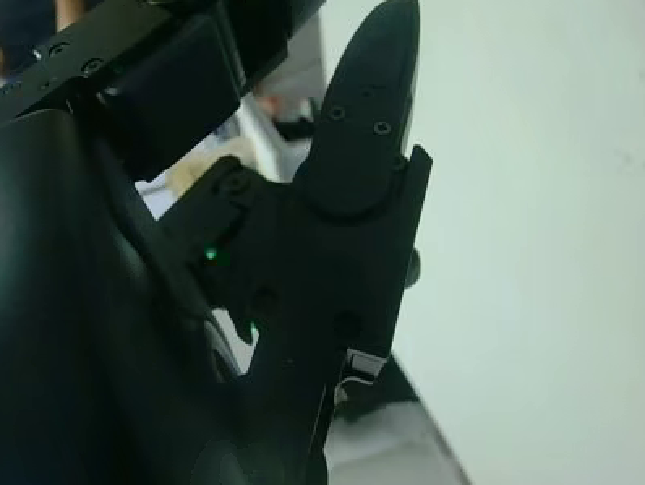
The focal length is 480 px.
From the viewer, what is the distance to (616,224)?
26.8 cm

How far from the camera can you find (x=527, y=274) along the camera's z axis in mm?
353

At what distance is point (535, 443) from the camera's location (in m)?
0.442

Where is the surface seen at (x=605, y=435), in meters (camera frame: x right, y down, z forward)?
(0.182, 0.126, 0.347)

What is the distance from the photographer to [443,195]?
0.418 metres

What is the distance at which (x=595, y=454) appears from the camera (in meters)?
0.366

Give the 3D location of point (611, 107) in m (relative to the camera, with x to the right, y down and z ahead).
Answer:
(0.131, -0.062, 0.243)

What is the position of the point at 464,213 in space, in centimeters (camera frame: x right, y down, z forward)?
(10.9, -2.3, 40.0)

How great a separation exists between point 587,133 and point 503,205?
0.302 ft

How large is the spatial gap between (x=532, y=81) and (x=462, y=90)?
65 mm

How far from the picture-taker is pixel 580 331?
0.327 metres

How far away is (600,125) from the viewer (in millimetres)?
253

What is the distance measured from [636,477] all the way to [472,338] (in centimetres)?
16.3

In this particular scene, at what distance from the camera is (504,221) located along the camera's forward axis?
0.354 metres

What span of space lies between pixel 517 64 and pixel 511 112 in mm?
30

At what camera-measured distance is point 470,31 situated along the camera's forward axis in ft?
1.018

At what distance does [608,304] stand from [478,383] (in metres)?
0.228
